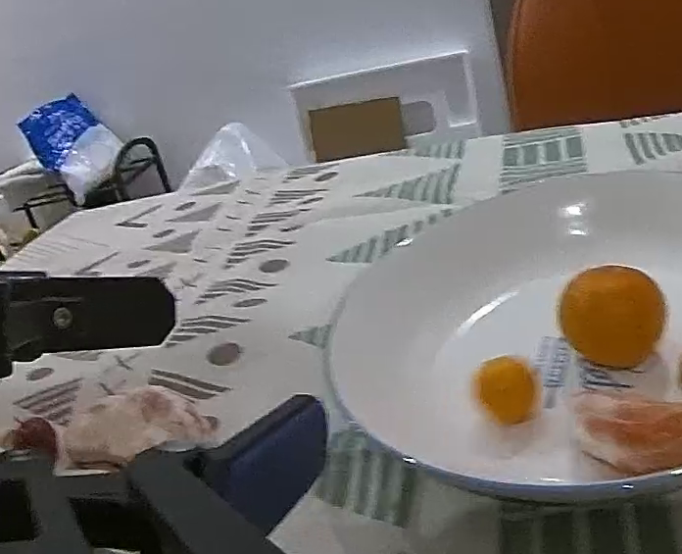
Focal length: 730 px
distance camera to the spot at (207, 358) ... 36.8 centimetres.
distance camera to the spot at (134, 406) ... 32.7 centimetres.
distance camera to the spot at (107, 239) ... 60.1 centimetres.
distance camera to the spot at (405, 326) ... 31.2 centimetres.
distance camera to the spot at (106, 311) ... 19.4 centimetres.
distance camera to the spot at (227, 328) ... 38.7 centimetres.
